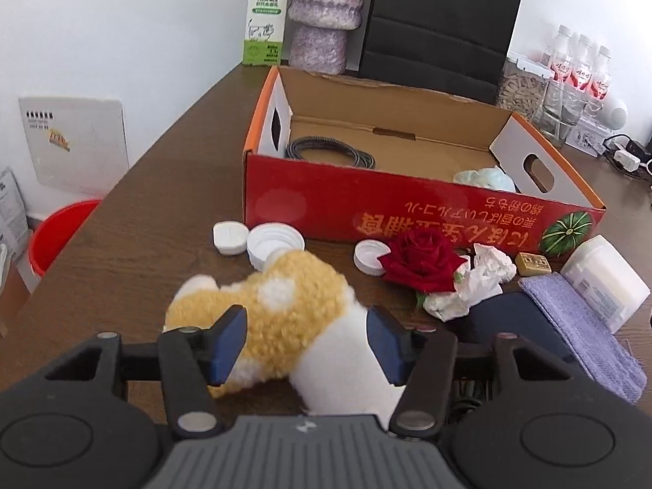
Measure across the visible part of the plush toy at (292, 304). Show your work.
True size: about 6.7 cm
Endpoints: (279, 378), (303, 251)
Size in the image = sqrt((303 - 279)^2 + (378 - 251)^2) = 129 px
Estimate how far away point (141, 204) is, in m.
0.306
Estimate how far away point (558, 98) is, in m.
0.560
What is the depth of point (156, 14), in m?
0.701
